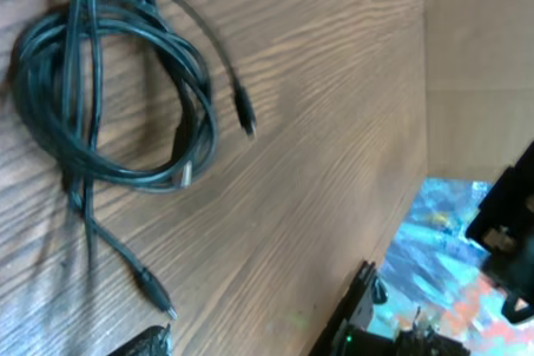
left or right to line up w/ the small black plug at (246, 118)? left
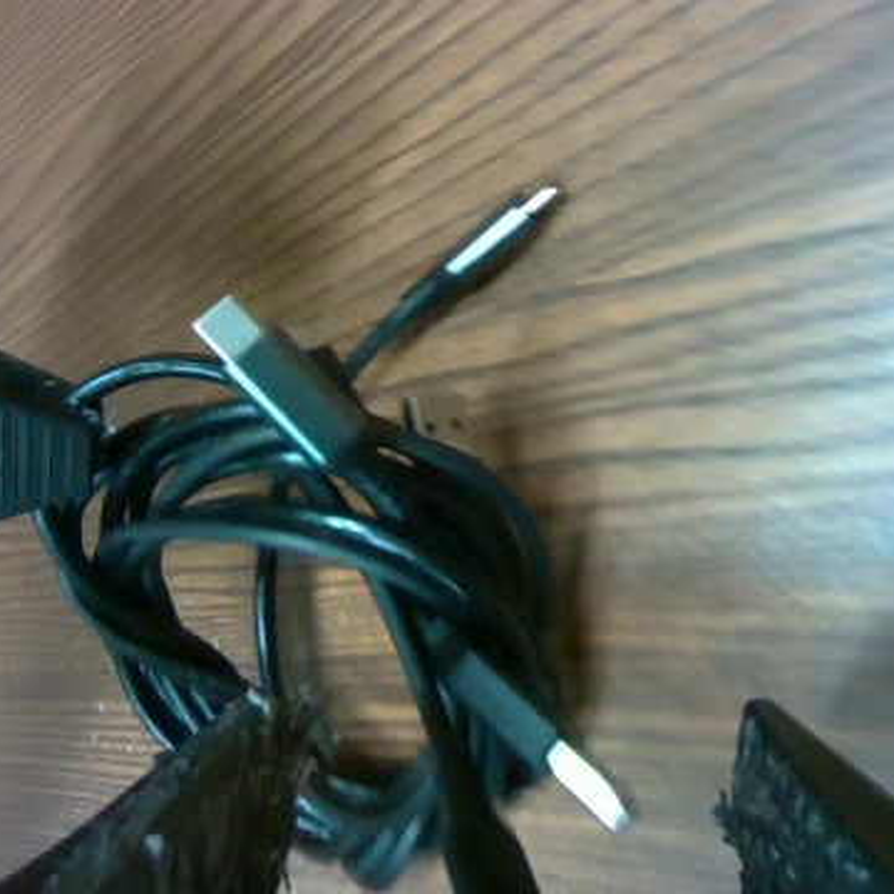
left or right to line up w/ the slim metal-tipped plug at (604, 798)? right
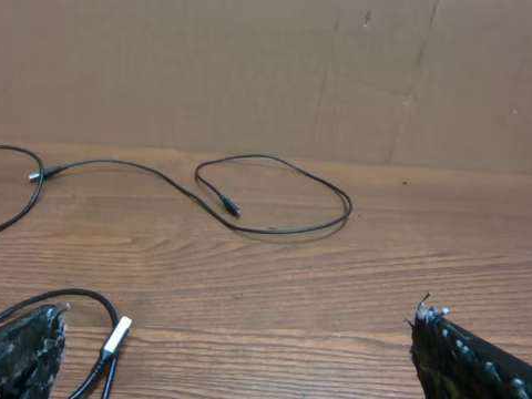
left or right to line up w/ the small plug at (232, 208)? left
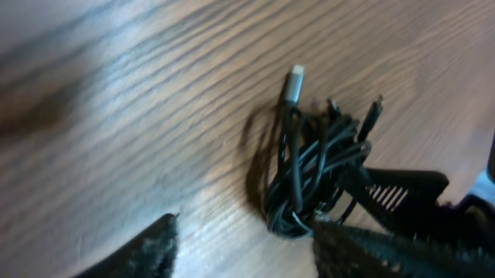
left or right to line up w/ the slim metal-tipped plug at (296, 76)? right
